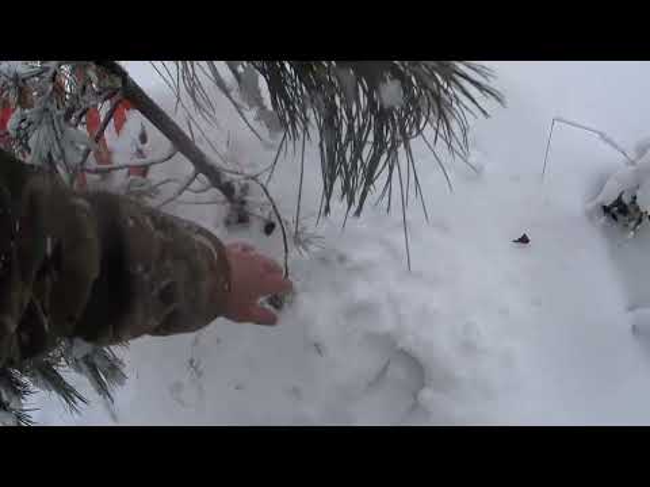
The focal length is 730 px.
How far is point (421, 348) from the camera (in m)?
1.030
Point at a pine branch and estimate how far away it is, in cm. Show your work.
Pixel: (169, 129)
Opposite edges: (104, 61), (234, 202)
Span in the image = √((234 - 104)² + (202 - 61)²) = 192 px
Physical span ≈ 25.1 cm
Depth = focal length · physical span / span in the image = 730 · 25.1 / 192 = 95.4 cm
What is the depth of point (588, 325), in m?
1.019
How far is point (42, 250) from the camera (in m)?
0.606
